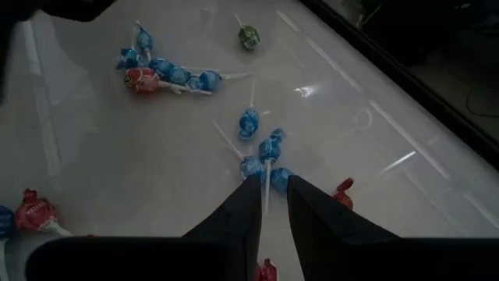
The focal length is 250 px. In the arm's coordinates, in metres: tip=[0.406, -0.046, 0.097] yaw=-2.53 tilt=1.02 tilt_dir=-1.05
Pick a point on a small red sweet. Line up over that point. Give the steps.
Small red sweet: at (347, 183)
Spot straight below the gripper: (246, 250)
Error right in the image ≈ 0.088 m
Error up in the image ≈ 0.056 m
Image right, in the arm's axes = (cos(yaw), sin(yaw)) = (cos(-2.53), sin(-2.53)) = (-0.819, -0.574)
Image up, in the arm's axes = (-sin(yaw), cos(yaw)) = (0.574, -0.819)
Move = error right * image right + error up * image up = 0.088 * (-0.819, -0.574) + 0.056 * (0.574, -0.819) = (-0.040, -0.096) m
New position = tip + move = (0.406, -0.046) + (-0.040, -0.096) = (0.366, -0.142) m
Distance to move = sqrt((-0.040)^2 + (-0.096)^2) = 0.104 m
Already lined up (within 0.02 m)? 0.104 >= 0.02, so no
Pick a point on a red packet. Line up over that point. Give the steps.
Red packet: at (35, 211)
Spot straight below the gripper: (246, 250)
Error right in the image ≈ -0.145 m
Error up in the image ≈ 0.013 m
Image right, in the arm's axes = (cos(yaw), sin(yaw)) = (cos(-2.53), sin(-2.53)) = (-0.819, -0.574)
Image up, in the arm's axes = (-sin(yaw), cos(yaw)) = (0.574, -0.819)
Move = error right * image right + error up * image up = -0.145 * (-0.819, -0.574) + 0.013 * (0.574, -0.819) = (0.126, 0.073) m
New position = tip + move = (0.406, -0.046) + (0.126, 0.073) = (0.532, 0.027) m
Distance to move = sqrt(0.126^2 + 0.073^2) = 0.146 m
Already lined up (within 0.02 m)? 0.146 >= 0.02, so no
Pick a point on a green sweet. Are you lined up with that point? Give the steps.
Green sweet: at (248, 35)
Spot straight below the gripper: (246, 250)
Error right in the image ≈ -0.004 m
Error up in the image ≈ 0.261 m
Image right, in the arm's axes = (cos(yaw), sin(yaw)) = (cos(-2.53), sin(-2.53)) = (-0.819, -0.574)
Image up, in the arm's axes = (-sin(yaw), cos(yaw)) = (0.574, -0.819)
Move = error right * image right + error up * image up = -0.004 * (-0.819, -0.574) + 0.261 * (0.574, -0.819) = (0.153, -0.211) m
New position = tip + move = (0.406, -0.046) + (0.153, -0.211) = (0.559, -0.257) m
Distance to move = sqrt(0.153^2 + (-0.211)^2) = 0.261 m
Lined up (within 0.02 m)? 0.261 >= 0.02, so no
